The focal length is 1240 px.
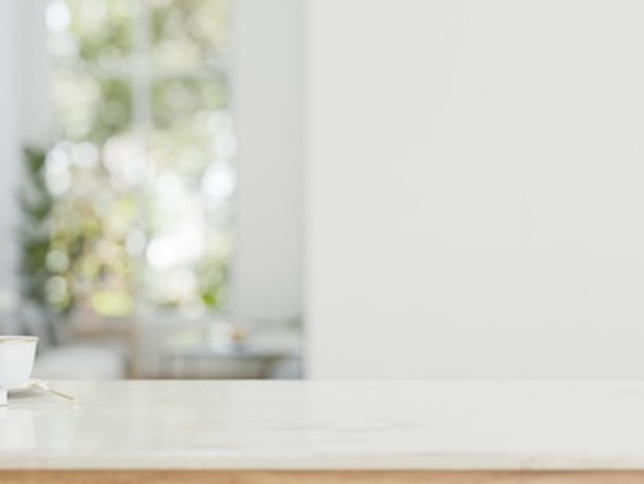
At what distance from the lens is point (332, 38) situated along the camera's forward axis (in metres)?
3.00

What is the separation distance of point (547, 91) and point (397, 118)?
364 mm

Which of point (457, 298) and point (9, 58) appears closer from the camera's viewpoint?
point (457, 298)

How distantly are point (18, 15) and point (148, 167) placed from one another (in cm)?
133

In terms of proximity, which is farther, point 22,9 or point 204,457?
point 22,9

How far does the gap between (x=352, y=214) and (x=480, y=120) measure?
0.38m

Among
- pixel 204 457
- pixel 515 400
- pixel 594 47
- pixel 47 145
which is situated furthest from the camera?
pixel 47 145

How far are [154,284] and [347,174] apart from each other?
5.58 meters

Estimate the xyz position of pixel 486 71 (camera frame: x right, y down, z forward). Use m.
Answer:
(0.40, -0.41, 2.99)

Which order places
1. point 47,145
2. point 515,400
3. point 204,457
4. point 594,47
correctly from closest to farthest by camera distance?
point 204,457 → point 515,400 → point 594,47 → point 47,145

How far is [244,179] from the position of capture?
828 centimetres

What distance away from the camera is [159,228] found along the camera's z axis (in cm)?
840

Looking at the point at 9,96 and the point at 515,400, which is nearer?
the point at 515,400

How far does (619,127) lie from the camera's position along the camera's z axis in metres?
2.97

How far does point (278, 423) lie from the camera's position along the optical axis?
1.50 m

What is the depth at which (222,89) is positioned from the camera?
8.39 m

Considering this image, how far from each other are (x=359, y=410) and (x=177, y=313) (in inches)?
270

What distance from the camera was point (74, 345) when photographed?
7.89 meters

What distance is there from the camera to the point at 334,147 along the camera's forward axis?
3.00 meters

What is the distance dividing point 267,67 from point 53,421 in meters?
6.84

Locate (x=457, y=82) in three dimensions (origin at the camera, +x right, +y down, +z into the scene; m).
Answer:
(0.33, -0.39, 2.99)

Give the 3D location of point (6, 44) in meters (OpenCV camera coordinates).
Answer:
(-2.05, -1.28, 8.00)

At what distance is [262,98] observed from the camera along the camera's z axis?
8.25 m
